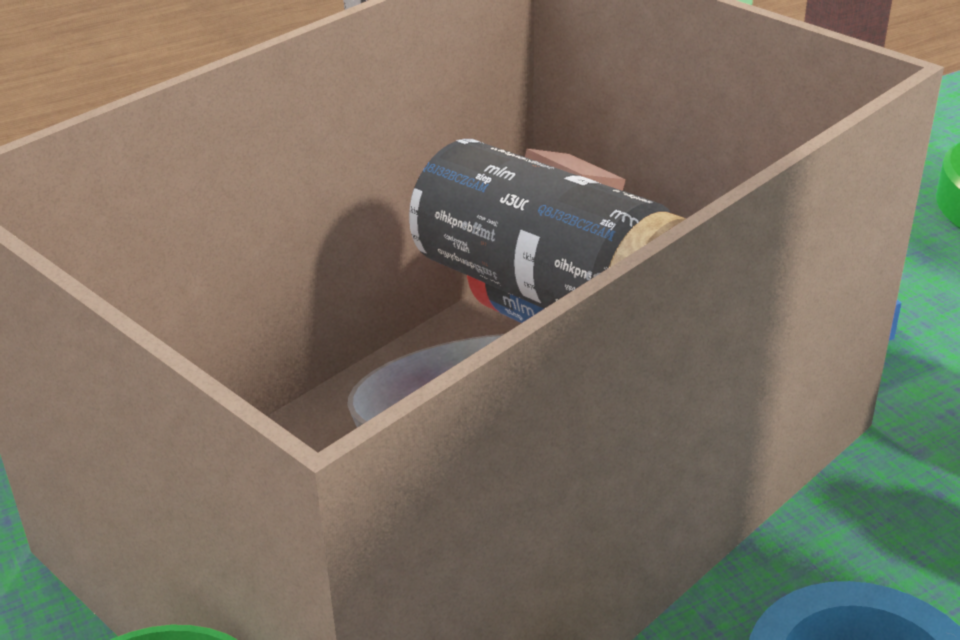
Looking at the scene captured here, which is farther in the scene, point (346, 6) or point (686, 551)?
point (346, 6)

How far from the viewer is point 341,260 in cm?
75.3

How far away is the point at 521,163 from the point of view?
651mm

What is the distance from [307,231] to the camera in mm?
724

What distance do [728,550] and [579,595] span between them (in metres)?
0.131

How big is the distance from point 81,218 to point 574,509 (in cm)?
26.6

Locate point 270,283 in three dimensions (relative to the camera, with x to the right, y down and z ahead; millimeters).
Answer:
(-114, -20, 719)

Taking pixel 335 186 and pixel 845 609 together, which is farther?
pixel 335 186

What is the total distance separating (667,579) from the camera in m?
0.629

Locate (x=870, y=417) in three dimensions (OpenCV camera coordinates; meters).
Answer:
(0.218, 0.055, 0.742)

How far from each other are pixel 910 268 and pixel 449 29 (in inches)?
13.91

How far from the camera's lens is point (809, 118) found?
0.678 m

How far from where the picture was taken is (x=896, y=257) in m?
0.672

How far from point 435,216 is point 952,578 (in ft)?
1.024

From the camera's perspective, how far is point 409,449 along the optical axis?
43.4 centimetres

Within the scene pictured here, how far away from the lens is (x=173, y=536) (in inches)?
20.41

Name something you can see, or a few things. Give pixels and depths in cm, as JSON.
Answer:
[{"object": "jar", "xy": [525, 221], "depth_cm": 62.3}]

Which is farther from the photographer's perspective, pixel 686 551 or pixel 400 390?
pixel 400 390
